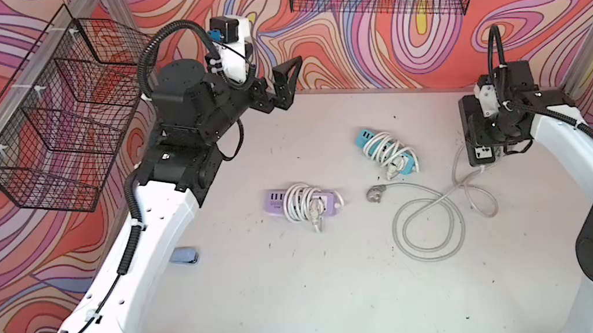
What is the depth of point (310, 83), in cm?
124.0
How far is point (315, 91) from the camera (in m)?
1.26
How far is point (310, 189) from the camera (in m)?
0.94
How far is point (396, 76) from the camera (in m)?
1.24
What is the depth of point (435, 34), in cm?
113.1
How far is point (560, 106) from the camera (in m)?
0.65
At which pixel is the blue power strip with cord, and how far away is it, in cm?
(397, 160), 99.7 cm
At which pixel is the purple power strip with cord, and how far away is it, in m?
(302, 203), 0.920 m
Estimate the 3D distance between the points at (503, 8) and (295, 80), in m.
0.67
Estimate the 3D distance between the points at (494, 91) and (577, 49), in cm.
55.1
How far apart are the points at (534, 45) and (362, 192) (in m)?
0.62
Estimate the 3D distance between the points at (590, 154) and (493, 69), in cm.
25.8
